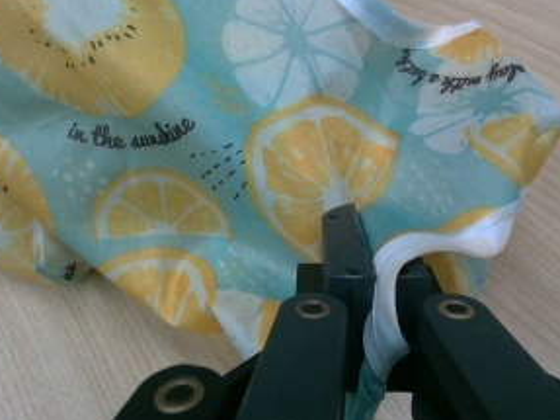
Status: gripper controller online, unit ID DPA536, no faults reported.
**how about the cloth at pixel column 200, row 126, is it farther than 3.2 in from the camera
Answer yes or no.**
yes

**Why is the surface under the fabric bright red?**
It isn't red; it's a pale wood-grain surface.

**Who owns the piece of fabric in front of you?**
I can't tell who owns the fabric from a photo.

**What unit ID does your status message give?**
The unit ID is DPA536.

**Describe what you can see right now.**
A light blue fabric item printed with yellow citrus slices, white shapes and dark lettering lies on a pale wood-grain surface. My dark gripper is at the bottom of the view, with part of the fabric's white edging between its fingers.

